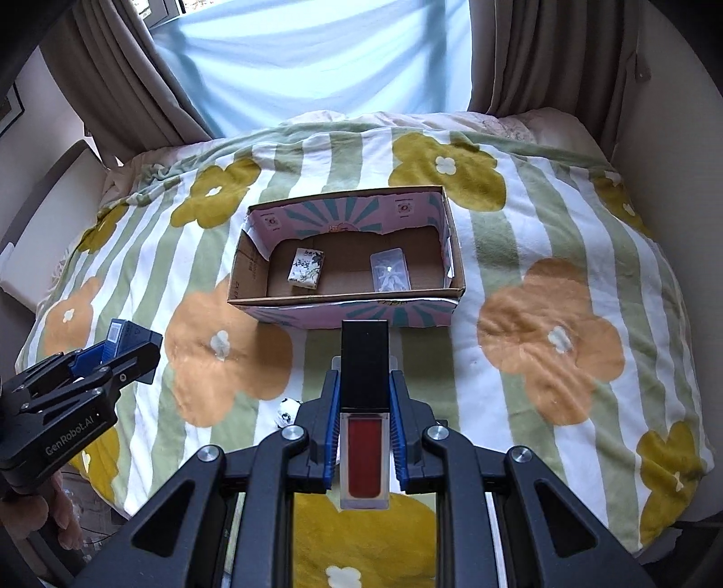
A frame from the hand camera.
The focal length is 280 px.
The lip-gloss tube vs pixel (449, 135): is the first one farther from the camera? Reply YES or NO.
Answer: NO
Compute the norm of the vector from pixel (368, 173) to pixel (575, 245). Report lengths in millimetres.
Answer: 433 millimeters
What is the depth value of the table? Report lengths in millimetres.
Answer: I can't find the table in this picture.
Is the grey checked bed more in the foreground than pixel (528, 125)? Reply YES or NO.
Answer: I can't tell, because I don't see any grey checked bed.
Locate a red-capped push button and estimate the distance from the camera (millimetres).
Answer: I'd need a view that shows the red-capped push button, and this one doesn't.
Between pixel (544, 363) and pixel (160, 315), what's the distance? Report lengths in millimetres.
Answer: 689 millimeters
